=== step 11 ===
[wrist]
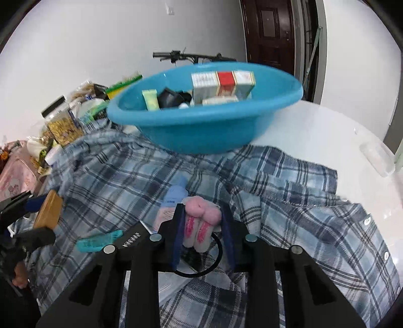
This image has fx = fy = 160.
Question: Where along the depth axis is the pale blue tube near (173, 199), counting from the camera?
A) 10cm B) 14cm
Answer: B)

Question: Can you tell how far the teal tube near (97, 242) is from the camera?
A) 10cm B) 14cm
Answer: B)

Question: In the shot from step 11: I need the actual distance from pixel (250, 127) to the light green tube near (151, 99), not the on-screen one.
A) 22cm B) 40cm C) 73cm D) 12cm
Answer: A)

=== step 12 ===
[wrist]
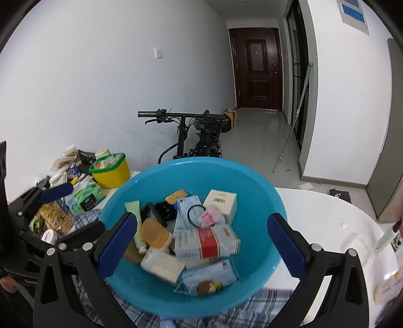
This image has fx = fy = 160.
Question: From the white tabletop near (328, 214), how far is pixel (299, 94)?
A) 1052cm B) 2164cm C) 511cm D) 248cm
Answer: D)

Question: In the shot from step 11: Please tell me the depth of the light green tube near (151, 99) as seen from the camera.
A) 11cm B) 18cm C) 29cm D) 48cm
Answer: C)

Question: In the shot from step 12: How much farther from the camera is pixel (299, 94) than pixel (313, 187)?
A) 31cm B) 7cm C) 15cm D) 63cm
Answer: D)

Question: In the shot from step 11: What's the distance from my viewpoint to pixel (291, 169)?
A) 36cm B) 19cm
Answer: B)

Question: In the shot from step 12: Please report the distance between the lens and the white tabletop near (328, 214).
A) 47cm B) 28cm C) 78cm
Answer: B)

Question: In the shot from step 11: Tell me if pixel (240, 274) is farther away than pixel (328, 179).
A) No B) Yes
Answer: A)

